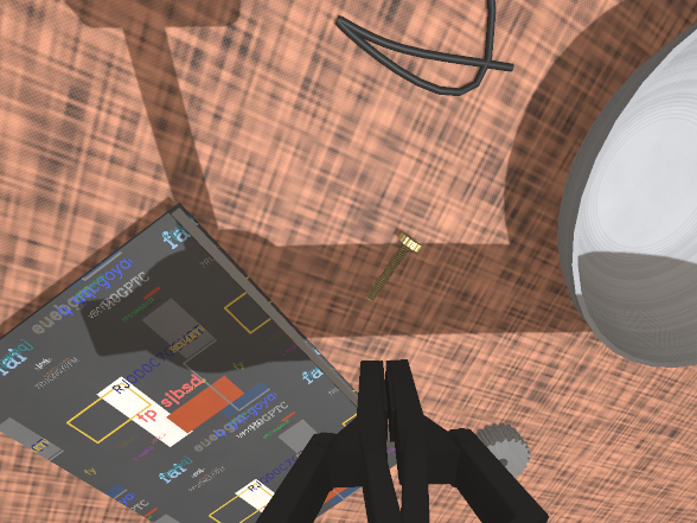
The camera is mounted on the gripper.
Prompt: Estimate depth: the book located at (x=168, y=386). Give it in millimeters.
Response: It's roughly 216 mm from the lens.

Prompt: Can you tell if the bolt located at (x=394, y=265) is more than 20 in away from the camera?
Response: nope

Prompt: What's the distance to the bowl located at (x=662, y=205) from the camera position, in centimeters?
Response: It's 24.7 cm away.

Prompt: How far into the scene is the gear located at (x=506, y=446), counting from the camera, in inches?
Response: I'd say 11.3 in.

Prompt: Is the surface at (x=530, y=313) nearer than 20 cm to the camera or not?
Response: nope

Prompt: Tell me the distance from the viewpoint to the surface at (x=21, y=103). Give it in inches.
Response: 7.0 in from the camera.

